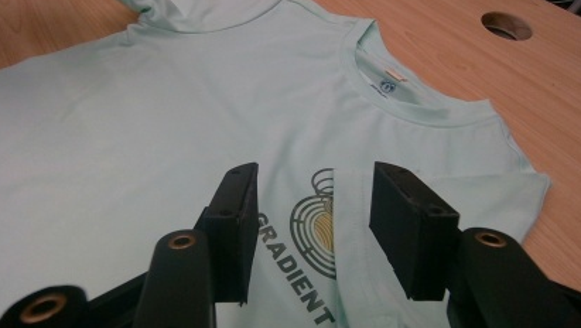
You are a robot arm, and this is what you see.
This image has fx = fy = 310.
Depth comparison of the surface at (266, 55) and the surface at (516, 33): the farther is the surface at (516, 33).
The estimated depth of the surface at (180, 27) from the camera is 27.3 centimetres.
From where the picture was taken, the surface at (47, 242) is about 16.1 centimetres away.
The surface at (181, 176) lies at a distance from the surface at (482, 67) of about 26.6 centimetres.
Relative to the camera, the surface at (181, 176) sits at a depth of 18.9 centimetres.
The straight-line distance between the surface at (180, 27) and the surface at (47, 242) is 20.1 centimetres.
The surface at (448, 190) has a depth from the camera of 19.7 centimetres.
The estimated depth of the surface at (482, 67) from the camera is 27.0 centimetres.
